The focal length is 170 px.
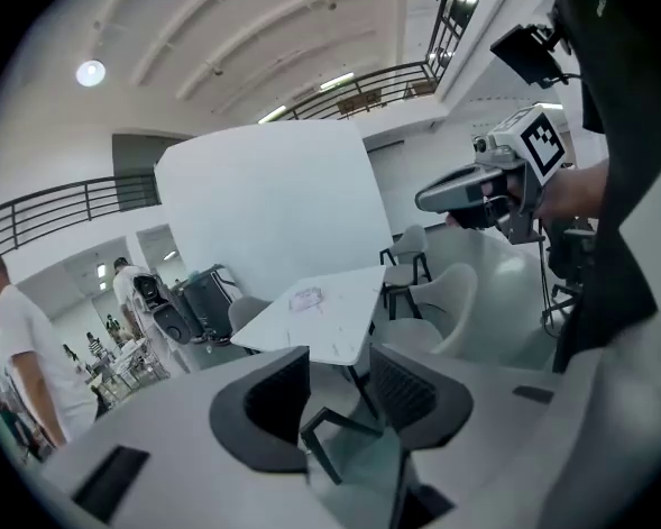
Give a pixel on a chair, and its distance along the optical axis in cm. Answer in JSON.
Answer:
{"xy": [442, 301], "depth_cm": 69.8}

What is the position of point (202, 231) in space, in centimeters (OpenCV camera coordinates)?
(-214.8, -53.1, 244.3)

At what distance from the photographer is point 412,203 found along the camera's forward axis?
11.314ft

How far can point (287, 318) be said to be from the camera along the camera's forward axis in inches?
31.72

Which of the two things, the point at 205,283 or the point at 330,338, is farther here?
the point at 205,283

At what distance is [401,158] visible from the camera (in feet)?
10.393

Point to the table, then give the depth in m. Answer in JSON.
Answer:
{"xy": [321, 313], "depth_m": 0.745}

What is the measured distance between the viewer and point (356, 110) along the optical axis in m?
2.600

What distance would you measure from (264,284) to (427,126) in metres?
4.240

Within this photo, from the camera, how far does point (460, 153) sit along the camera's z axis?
8.973ft

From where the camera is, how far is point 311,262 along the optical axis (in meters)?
2.055

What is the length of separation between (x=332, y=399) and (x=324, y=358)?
0.318 m

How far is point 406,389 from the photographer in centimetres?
6.1

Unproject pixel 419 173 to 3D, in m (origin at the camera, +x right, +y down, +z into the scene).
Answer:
(1.948, -2.014, 3.176)

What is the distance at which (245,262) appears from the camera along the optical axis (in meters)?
2.358

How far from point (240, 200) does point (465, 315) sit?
8.205ft

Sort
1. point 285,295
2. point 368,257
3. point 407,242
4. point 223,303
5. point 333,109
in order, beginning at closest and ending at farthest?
point 285,295
point 407,242
point 368,257
point 223,303
point 333,109

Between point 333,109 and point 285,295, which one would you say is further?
point 333,109

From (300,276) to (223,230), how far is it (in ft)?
4.537
